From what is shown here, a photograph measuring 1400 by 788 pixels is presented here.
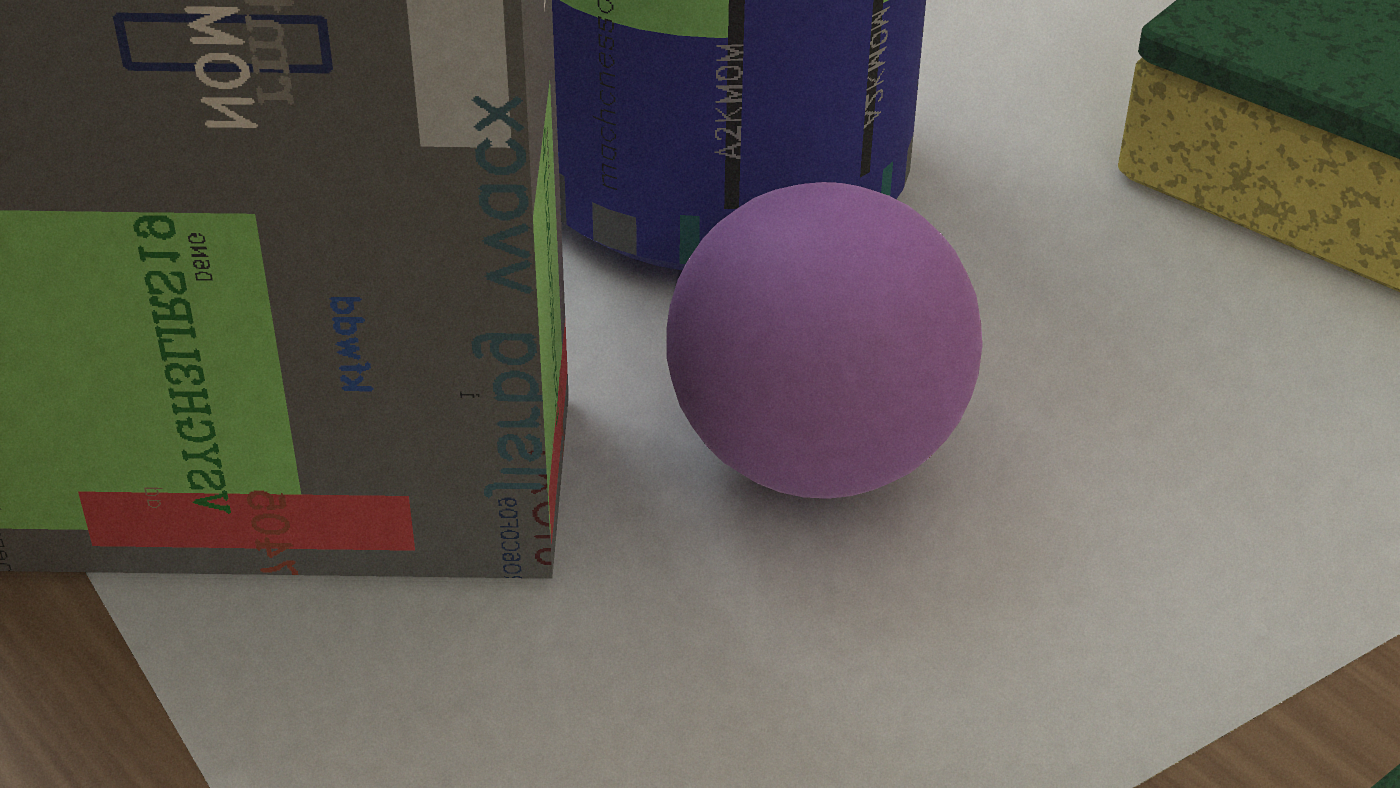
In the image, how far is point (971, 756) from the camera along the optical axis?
0.262 m

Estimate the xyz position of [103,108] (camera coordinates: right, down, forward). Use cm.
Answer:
(-6.9, -3.3, 23.3)

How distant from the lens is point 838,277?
269 millimetres

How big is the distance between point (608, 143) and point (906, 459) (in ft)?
0.254

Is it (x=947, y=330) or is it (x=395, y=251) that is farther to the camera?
(x=947, y=330)

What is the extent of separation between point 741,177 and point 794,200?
0.139ft

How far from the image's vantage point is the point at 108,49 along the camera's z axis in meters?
0.228

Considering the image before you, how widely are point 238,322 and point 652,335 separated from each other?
0.089m

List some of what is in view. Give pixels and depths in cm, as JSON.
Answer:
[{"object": "ball", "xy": [824, 340], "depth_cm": 26.7}]

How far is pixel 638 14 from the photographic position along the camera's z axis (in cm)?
30.3

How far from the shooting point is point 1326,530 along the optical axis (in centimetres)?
29.4

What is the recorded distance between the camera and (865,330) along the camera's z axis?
0.879 ft

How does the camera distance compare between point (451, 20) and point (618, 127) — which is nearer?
point (451, 20)

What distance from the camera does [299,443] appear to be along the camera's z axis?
0.267m

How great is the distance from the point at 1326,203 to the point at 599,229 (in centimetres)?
12.1

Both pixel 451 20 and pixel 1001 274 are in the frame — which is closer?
pixel 451 20

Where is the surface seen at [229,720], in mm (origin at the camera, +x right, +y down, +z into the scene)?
(-62, 43, 265)

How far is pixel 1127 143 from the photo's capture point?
356 mm
